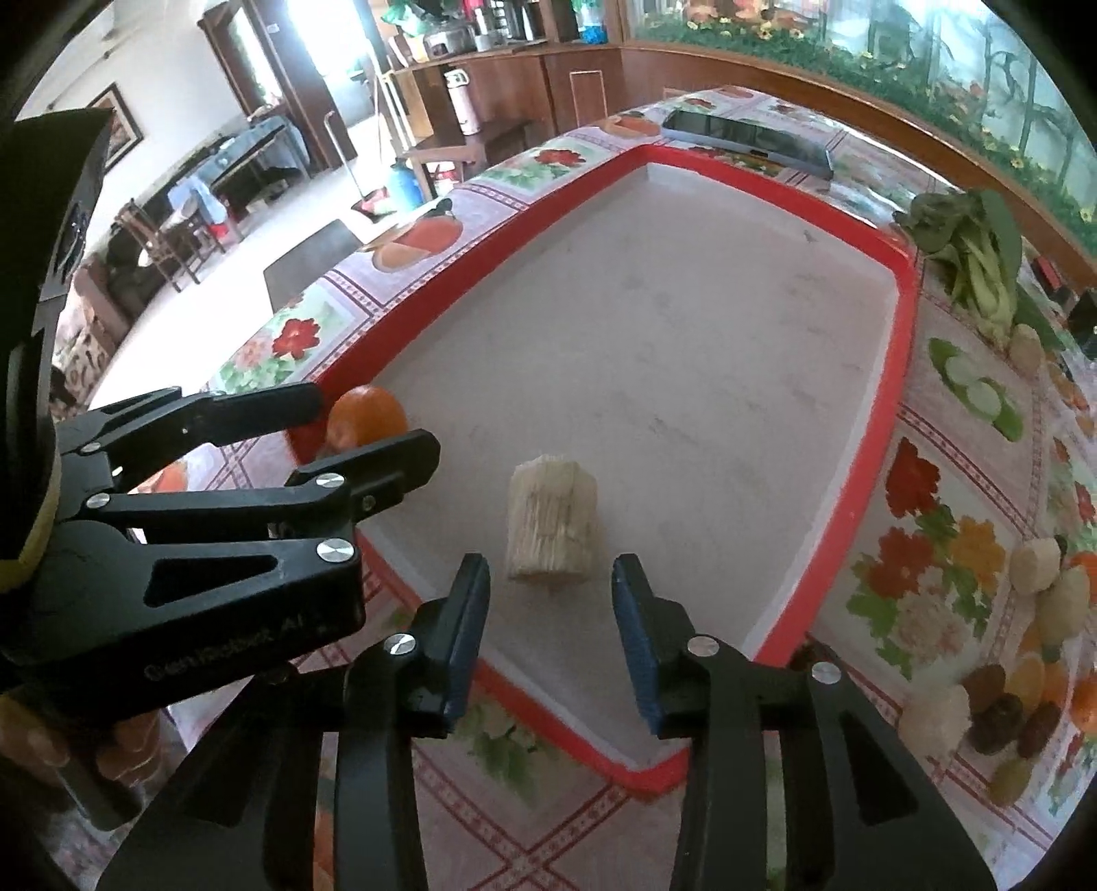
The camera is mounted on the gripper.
(1) To reach the small orange near [367, 412], which way would the white chunk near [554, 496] need to slide across the image, right or left?
Solution: left
(2) Is the white chunk narrow enough to fit in the gripper, which opens to 4 cm?
Solution: yep
